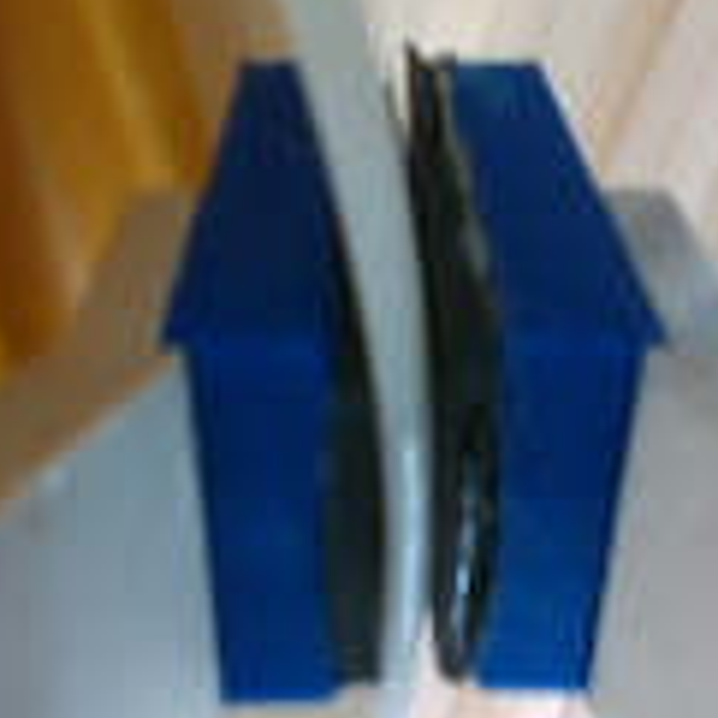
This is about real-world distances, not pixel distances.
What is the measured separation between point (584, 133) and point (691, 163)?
74mm

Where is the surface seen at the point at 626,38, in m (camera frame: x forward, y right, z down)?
(0.410, 0.148, -0.133)

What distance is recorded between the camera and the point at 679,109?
1.419 ft

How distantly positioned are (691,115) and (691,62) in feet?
0.080

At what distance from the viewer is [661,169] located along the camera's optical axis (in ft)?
1.461

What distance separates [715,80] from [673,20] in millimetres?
42

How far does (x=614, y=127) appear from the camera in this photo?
429 mm

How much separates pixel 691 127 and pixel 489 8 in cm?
14.2

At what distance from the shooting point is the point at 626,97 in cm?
42.3

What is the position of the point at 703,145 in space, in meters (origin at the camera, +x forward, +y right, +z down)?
(0.444, 0.207, -0.097)

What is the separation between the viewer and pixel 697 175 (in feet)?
1.481

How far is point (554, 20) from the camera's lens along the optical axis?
1.308ft

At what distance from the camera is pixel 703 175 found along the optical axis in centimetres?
45.2

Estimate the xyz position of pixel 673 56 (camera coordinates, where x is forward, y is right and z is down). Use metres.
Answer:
(0.419, 0.179, -0.129)

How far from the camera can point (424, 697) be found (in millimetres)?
589

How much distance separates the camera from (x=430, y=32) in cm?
38.9
